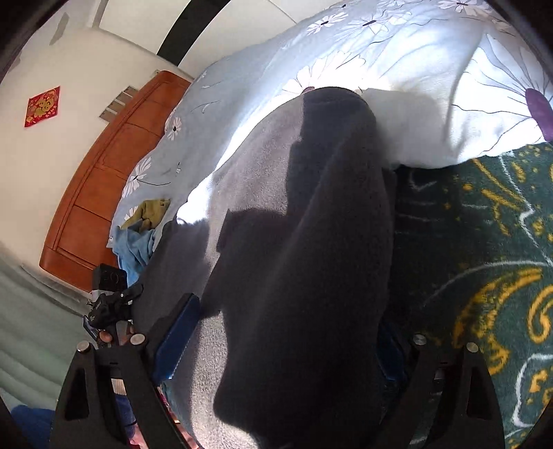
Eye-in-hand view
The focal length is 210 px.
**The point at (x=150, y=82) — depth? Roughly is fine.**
1.16 meters.

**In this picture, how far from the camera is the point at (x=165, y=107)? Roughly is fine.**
1.21 meters.

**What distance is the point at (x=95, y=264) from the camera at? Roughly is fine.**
0.85 meters.

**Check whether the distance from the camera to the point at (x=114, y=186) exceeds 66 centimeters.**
Yes.

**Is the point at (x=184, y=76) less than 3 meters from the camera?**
Yes.

